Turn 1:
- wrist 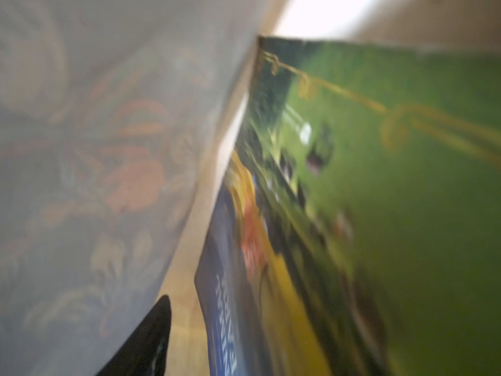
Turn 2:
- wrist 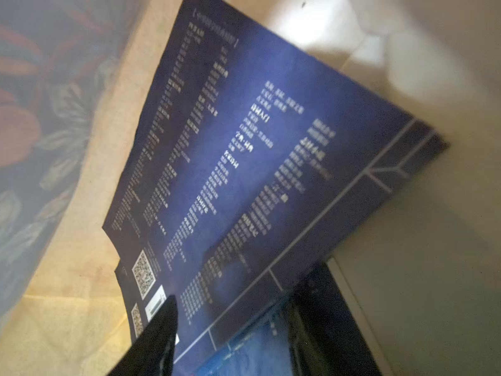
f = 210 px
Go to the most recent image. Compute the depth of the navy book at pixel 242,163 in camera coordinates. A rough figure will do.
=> 0.10 m.
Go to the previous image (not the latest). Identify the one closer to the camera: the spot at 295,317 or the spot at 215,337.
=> The spot at 295,317.
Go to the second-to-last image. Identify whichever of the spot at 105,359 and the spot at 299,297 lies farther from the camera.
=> The spot at 105,359.
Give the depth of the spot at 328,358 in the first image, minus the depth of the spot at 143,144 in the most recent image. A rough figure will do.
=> -0.09 m.
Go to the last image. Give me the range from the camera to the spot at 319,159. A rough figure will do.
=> 0.08 m.
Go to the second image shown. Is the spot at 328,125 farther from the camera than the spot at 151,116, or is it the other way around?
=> The spot at 151,116.
